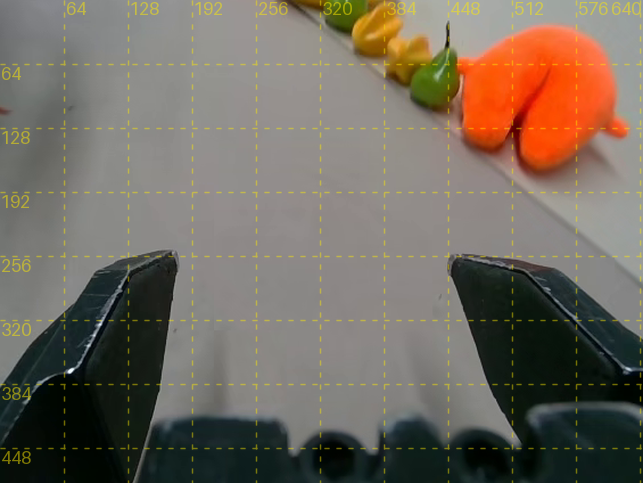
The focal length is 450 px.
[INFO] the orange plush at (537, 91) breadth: 9 cm
